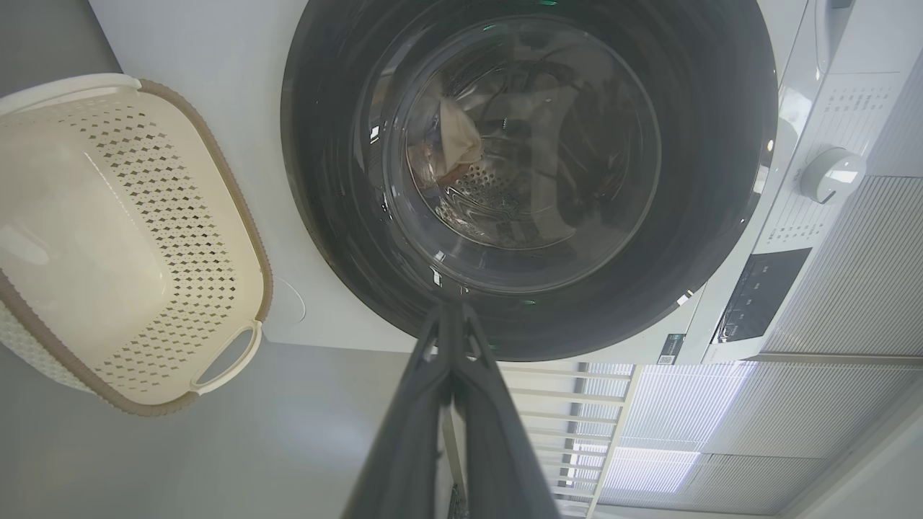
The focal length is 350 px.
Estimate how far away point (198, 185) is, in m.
0.395
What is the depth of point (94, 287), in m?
0.371
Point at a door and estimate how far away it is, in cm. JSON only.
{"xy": [346, 238], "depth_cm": 39.4}
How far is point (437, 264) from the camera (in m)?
0.452
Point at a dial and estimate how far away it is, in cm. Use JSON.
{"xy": [829, 176], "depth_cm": 32.6}
